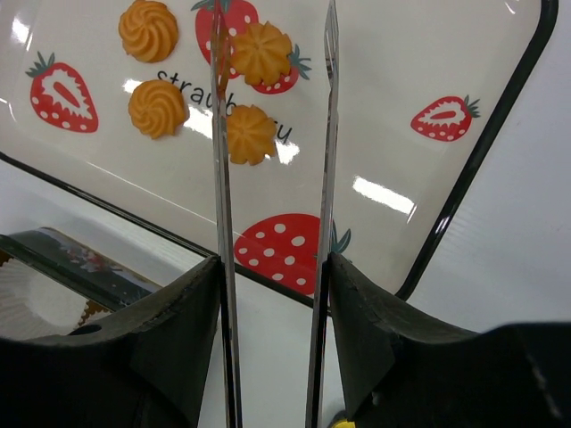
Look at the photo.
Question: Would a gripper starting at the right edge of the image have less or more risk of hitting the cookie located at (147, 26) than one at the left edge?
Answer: less

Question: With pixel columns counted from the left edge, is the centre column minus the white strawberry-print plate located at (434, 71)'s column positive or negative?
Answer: negative

